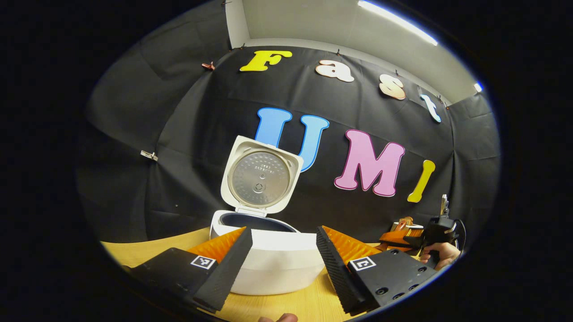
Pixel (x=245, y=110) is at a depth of 63.5 cm.
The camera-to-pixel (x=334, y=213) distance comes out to 60.7 cm.
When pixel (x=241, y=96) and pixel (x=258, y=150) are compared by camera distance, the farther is pixel (x=241, y=96).
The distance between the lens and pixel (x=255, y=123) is 62.5 cm.
